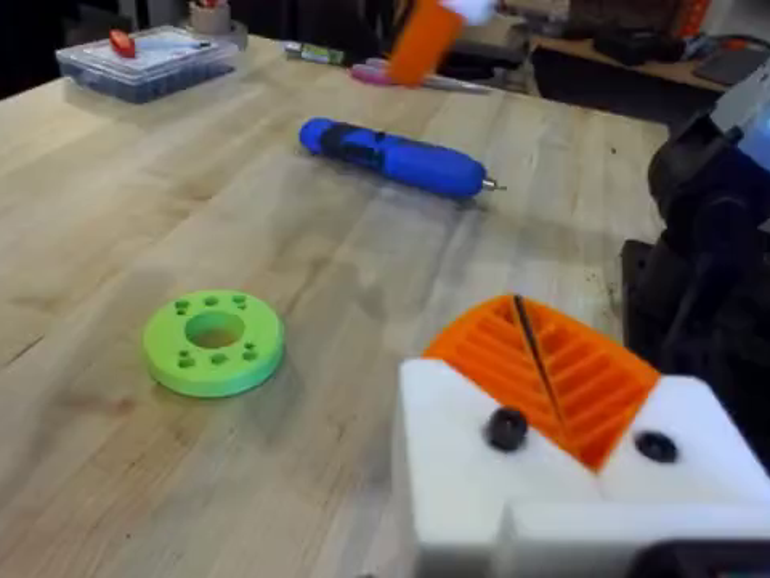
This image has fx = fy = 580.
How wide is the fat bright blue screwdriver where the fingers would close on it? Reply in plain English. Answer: It's about 4.2 cm across.
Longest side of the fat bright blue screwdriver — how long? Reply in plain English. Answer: About 21.7 cm, I think.
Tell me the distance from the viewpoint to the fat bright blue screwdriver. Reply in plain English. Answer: Looks like 58.8 cm.
